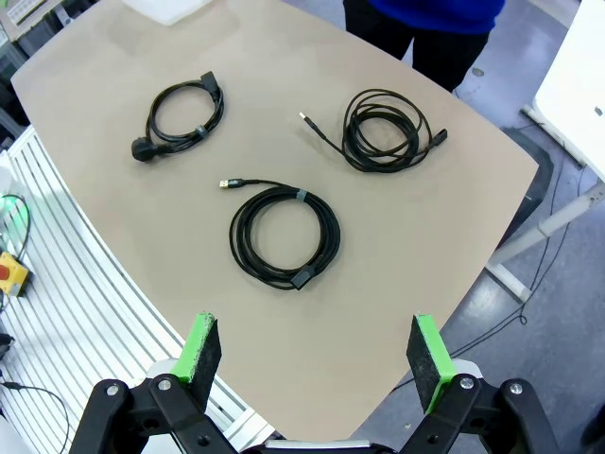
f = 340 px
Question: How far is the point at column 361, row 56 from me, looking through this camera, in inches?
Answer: 22.9 in

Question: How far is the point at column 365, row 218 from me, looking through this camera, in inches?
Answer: 18.9 in

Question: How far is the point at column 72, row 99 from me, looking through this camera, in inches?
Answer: 23.1 in

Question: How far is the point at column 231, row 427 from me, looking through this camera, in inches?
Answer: 20.5 in

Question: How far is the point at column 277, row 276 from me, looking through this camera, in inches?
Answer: 17.7 in

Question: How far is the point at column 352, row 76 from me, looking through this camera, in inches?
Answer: 22.2 in

